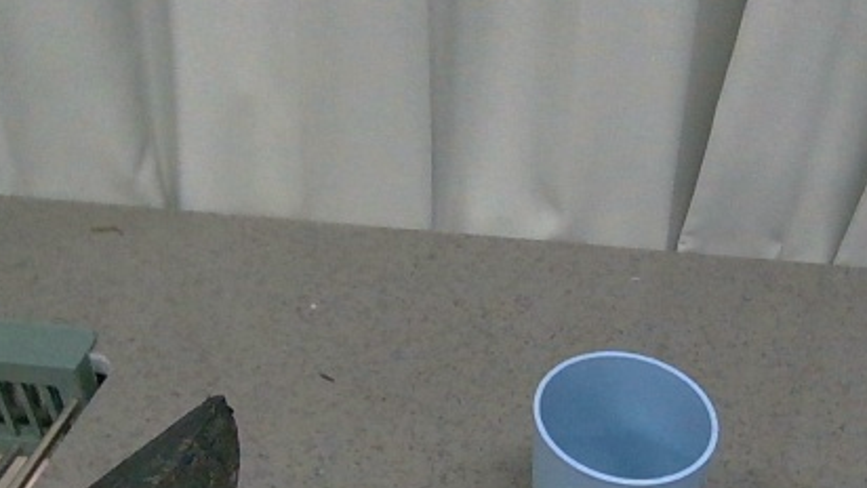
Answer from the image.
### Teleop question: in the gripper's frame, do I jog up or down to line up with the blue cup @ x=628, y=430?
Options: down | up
down

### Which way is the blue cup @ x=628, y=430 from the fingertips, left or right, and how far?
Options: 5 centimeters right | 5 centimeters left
5 centimeters right

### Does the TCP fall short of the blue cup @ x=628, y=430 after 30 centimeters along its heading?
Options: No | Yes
No

